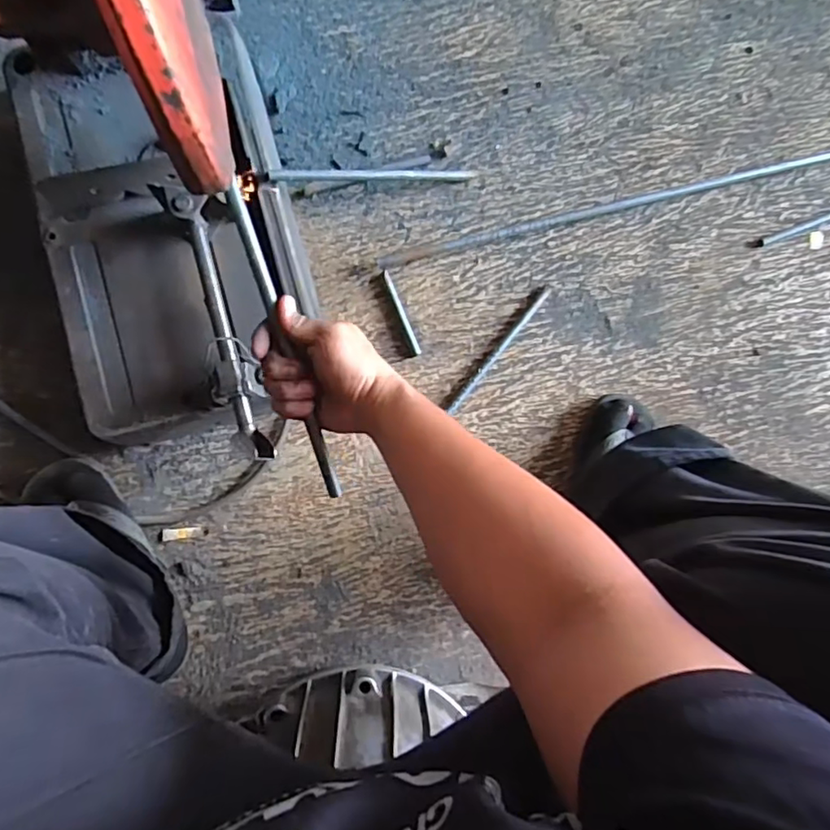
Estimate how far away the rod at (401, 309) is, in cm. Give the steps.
Edges: (385, 269), (417, 356)
True span ~ 11.4 cm
Span in pixels = sqrt((417 - 385)**2 + (356 - 269)**2) = 93 px
Focal length ~ 570 px
Depth = focal length * true span / span in pixels = 570 * 11.4 / 93 = 69.9 cm
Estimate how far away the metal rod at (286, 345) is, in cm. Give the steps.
Edges: (231, 187), (340, 496)
True span ~ 26.7 cm
Span in pixels = sqrt((340 - 231)**2 + (496 - 187)**2) = 328 px
Depth = focal length * true span / span in pixels = 570 * 26.7 / 328 = 46.4 cm
